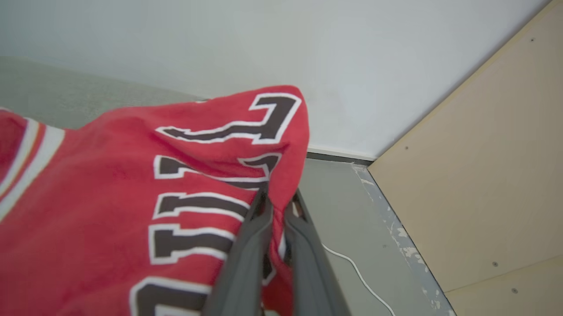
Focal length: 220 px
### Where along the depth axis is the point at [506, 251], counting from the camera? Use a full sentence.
In this image, the depth of the point at [506, 251] is roughly 461 millimetres.

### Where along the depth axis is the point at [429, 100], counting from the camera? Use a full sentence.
In this image, the depth of the point at [429, 100] is roughly 605 millimetres.

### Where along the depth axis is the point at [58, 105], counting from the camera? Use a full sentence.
In this image, the depth of the point at [58, 105] is roughly 212 millimetres.

